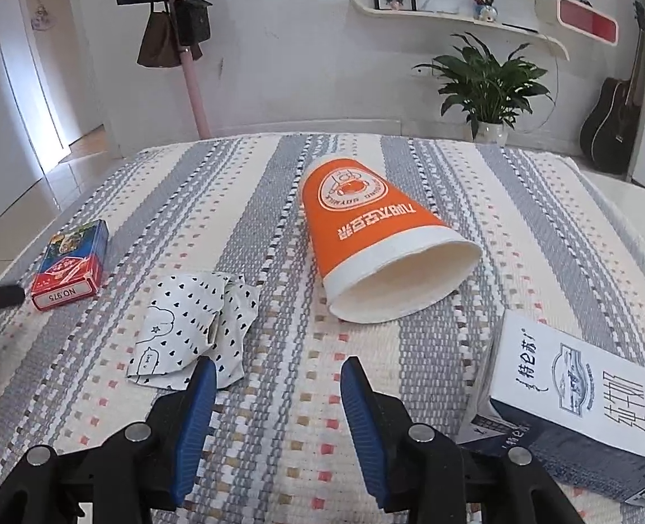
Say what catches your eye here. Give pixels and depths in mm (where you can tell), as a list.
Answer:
- crumpled white heart-print paper (193, 335): 181 mm
- tipped orange paper cup (383, 240): 172 mm
- small red-and-blue card box (73, 265): 216 mm
- white-and-navy milk carton (584, 407)

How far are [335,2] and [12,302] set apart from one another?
154.8 centimetres

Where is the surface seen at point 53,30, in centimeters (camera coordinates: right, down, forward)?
(-221.2, -210.9, 177.4)

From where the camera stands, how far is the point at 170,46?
3.452 feet

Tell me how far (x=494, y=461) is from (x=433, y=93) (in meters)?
1.632

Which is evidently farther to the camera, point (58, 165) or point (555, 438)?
point (58, 165)

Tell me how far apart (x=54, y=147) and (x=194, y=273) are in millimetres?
2710

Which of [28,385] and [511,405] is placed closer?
[511,405]

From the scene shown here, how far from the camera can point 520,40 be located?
1137mm

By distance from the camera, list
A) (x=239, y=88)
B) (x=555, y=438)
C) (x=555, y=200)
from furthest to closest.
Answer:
1. (x=239, y=88)
2. (x=555, y=200)
3. (x=555, y=438)

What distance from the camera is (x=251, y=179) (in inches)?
13.38

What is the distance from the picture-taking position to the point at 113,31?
3.997ft

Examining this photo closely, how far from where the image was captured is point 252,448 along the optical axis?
137mm

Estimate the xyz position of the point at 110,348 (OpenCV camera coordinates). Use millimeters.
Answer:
(-131, 53, 180)

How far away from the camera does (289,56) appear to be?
135.2 centimetres

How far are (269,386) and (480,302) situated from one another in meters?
0.136

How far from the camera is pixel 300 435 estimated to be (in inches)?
5.62

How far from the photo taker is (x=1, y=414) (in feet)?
0.436
